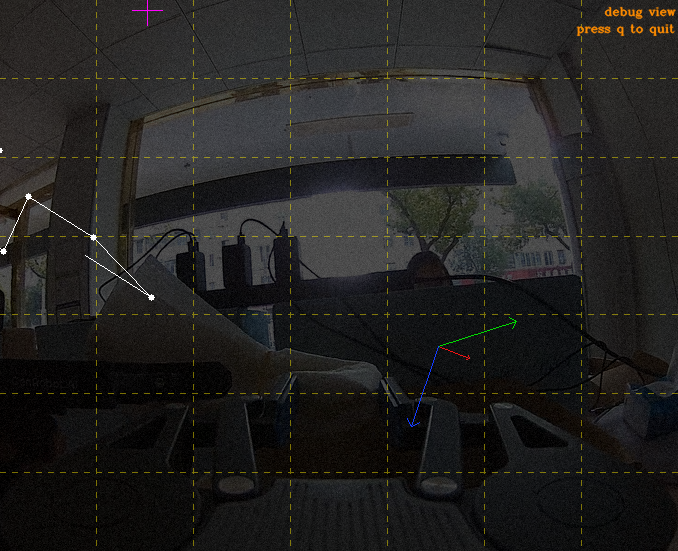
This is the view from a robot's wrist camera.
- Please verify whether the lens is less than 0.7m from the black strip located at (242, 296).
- Yes.
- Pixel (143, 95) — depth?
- 2.0m.
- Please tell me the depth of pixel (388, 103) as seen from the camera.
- 2.6m.
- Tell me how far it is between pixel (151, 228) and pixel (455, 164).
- 3.3m.
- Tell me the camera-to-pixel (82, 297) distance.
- 1.8m.
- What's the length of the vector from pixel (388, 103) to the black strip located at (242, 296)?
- 2.7m.
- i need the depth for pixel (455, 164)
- 3.5m.
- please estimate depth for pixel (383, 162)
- 3.5m.
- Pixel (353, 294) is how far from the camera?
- 0.5m.
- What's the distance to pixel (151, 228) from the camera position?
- 3.3m.
